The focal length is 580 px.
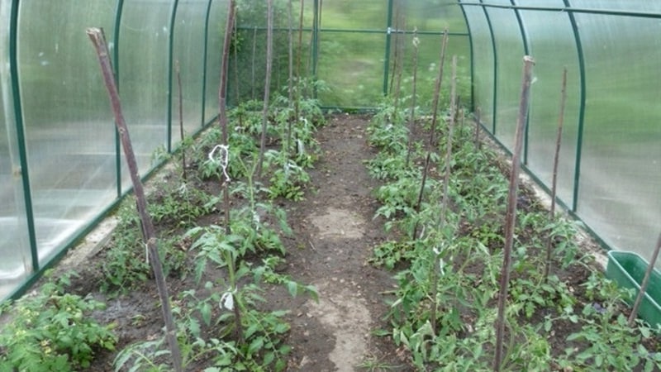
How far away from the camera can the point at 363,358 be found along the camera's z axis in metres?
2.92

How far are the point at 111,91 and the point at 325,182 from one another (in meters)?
3.98

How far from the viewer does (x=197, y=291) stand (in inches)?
135

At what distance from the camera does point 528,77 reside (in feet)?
5.43

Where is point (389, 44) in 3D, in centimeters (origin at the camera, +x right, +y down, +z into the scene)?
(85, -203, 830)

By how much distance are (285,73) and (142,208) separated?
713 centimetres

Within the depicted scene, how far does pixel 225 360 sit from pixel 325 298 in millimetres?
1183

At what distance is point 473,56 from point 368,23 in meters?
1.57

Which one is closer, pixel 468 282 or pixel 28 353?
pixel 28 353

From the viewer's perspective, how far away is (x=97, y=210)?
4.50 m

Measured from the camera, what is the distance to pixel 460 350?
2.81 meters

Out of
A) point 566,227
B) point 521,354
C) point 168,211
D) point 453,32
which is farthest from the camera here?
point 453,32

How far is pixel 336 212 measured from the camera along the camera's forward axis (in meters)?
4.79

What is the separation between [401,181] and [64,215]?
247 centimetres

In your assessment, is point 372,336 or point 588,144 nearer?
point 372,336

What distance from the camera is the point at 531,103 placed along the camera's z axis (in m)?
5.79

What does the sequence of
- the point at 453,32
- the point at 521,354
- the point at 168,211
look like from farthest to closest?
1. the point at 453,32
2. the point at 168,211
3. the point at 521,354

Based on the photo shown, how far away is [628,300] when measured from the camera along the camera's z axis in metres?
3.39

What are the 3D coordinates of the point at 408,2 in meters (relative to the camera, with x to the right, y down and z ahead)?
(1.12, -2.64, 8.31)

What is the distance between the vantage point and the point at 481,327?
2.60m

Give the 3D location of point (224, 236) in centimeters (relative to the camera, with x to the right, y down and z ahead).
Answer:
(-49, 23, 267)

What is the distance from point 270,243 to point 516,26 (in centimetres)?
400

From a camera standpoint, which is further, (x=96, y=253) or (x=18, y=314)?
(x=96, y=253)
